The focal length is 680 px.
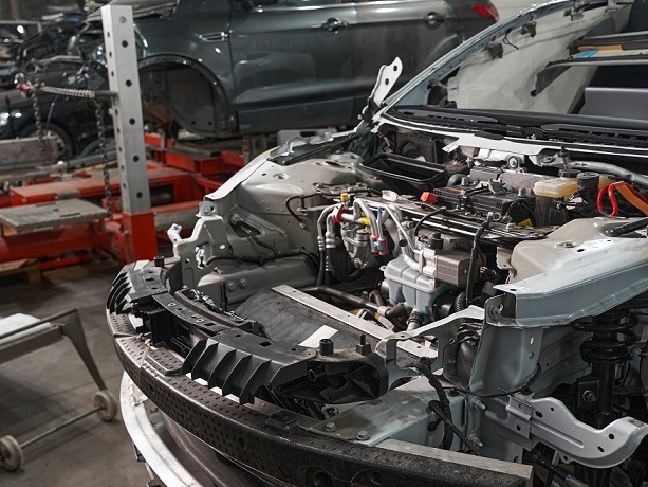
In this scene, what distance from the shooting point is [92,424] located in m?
3.15

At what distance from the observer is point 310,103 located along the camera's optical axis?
5358 millimetres

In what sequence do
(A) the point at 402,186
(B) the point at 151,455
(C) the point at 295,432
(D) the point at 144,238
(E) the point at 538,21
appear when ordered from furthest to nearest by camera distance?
(D) the point at 144,238, (E) the point at 538,21, (A) the point at 402,186, (B) the point at 151,455, (C) the point at 295,432

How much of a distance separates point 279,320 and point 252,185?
733mm

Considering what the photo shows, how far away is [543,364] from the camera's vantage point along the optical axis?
5.56 ft

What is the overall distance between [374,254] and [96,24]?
13.3 feet

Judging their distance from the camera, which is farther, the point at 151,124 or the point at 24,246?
the point at 151,124

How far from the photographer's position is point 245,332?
1.67 metres

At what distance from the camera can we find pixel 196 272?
8.44 feet

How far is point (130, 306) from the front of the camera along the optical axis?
7.12 ft

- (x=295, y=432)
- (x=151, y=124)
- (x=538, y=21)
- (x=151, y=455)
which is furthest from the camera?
(x=151, y=124)

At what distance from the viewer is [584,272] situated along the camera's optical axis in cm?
148

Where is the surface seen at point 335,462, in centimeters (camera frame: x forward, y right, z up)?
(136, 2, -44)

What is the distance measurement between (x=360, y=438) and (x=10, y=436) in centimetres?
198

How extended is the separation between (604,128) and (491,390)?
3.95ft

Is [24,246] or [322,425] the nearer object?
[322,425]

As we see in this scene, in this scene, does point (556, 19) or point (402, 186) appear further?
point (556, 19)

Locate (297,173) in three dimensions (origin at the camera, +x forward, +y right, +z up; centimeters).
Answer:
(288, -11, 29)

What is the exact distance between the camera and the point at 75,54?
5.44m

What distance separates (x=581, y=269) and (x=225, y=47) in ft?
13.1

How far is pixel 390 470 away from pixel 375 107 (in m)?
2.21

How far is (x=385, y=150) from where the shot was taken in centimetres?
308

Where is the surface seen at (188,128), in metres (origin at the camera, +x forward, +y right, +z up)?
(5.47, -1.07, 0.91)
